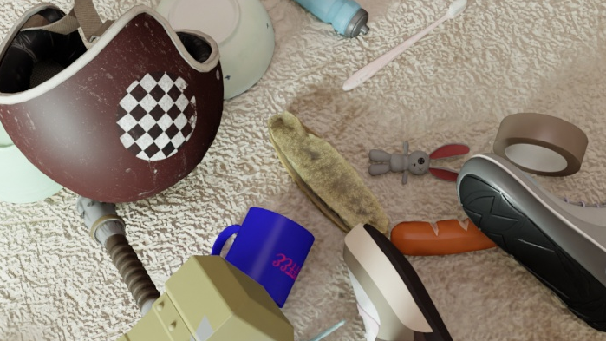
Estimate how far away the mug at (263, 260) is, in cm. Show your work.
Edges: (220, 231), (292, 287)
Physical span across the line of sight ~ 10.0 cm
Span in pixels = sqrt((292 - 220)**2 + (287 - 231)**2) = 91 px
Focal length ~ 800 px
Distance from the camera = focal length * physical span / span in pixels = 800 * 10.0 / 91 = 87.9 cm
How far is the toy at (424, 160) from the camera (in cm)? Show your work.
Edges: (368, 152), (469, 152)
Physical span across the line of sight ~ 11.4 cm
Span in pixels = 469 - 368 = 101 px
Distance from the camera = focal length * physical span / span in pixels = 800 * 11.4 / 101 = 90.3 cm
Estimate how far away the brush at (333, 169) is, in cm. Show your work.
Edges: (274, 114), (385, 235)
Physical span across the line of sight ~ 18.5 cm
Span in pixels = sqrt((385 - 274)**2 + (235 - 114)**2) = 164 px
Distance from the camera = focal length * physical span / span in pixels = 800 * 18.5 / 164 = 90.2 cm
